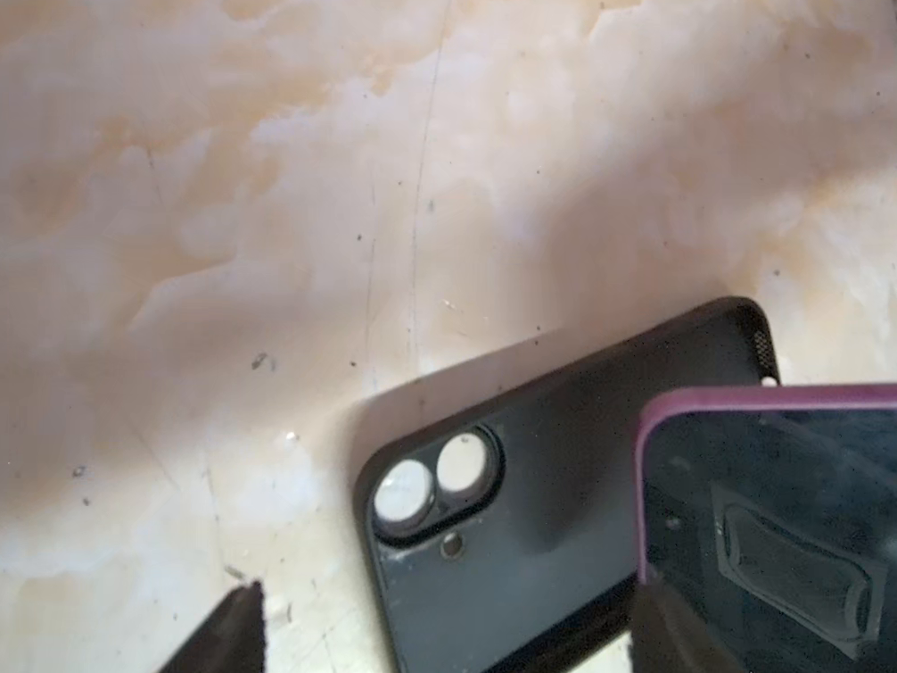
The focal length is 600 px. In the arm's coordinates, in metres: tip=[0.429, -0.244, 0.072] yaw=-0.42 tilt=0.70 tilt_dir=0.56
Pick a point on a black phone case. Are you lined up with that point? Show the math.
Black phone case: pixel (499, 613)
Where the gripper would land if lowered straight down: (338, 522)
Offset right in the picture: about 0.045 m
Offset up in the picture: about -0.028 m
Picture right, in the arm's axes = (cos(yaw), sin(yaw)) = (cos(-0.42), sin(-0.42)) = (0.913, -0.408)
Picture up, in the arm's axes = (-sin(yaw), cos(yaw)) = (0.408, 0.913)
Move = offset right * picture right + offset up * picture up = 0.045 * (0.913, -0.408) + (-0.028) * (0.408, 0.913) = (0.030, -0.044) m
Target = tip + move = (0.429, -0.244) + (0.030, -0.044) = (0.459, -0.288) m
Distance to move = sqrt(0.030^2 + (-0.044)^2) = 0.053 m
Lined up (within 0.02 m)? 0.053 >= 0.02, so no
